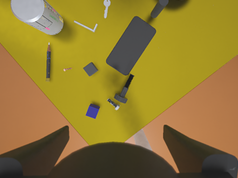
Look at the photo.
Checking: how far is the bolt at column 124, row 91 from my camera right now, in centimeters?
Approximately 42.8 centimeters.

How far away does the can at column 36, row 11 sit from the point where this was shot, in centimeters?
Roughly 30.6 centimeters from the viewpoint.

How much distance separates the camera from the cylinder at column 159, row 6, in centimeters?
Its depth is about 35.4 centimeters.

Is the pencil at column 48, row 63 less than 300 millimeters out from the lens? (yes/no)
No.

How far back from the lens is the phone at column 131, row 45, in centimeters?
Its depth is about 43.0 centimeters.

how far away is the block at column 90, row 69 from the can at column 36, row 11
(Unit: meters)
Just about 0.173 meters.

